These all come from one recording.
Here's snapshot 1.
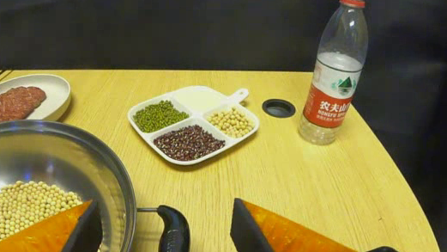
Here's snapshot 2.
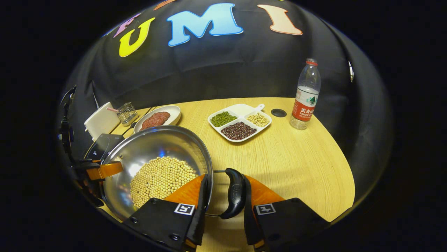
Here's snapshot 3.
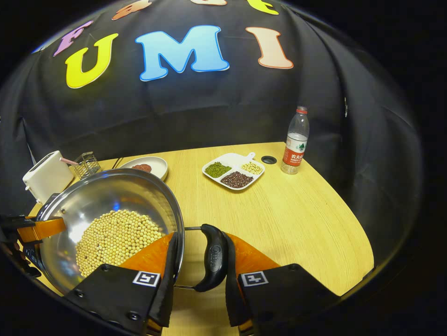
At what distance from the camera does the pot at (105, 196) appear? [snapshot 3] 200 mm
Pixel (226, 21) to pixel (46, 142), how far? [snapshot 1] 436 mm
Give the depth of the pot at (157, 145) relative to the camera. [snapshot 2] 238 mm
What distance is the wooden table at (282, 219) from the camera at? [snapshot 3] 304 mm
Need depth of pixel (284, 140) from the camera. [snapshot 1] 396 mm
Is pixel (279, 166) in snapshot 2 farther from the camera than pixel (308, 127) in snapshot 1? no
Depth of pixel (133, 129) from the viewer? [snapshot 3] 543 mm
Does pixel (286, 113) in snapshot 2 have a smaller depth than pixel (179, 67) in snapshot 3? yes
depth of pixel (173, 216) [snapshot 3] 151 mm
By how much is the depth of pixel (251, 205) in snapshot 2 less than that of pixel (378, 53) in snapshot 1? 484 mm
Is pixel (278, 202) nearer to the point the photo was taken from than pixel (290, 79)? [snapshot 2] yes
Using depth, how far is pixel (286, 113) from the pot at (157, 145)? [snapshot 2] 429 mm
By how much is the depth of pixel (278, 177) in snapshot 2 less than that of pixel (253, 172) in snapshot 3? 269 mm
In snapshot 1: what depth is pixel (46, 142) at 265 mm
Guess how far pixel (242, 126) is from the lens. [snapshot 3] 627 mm
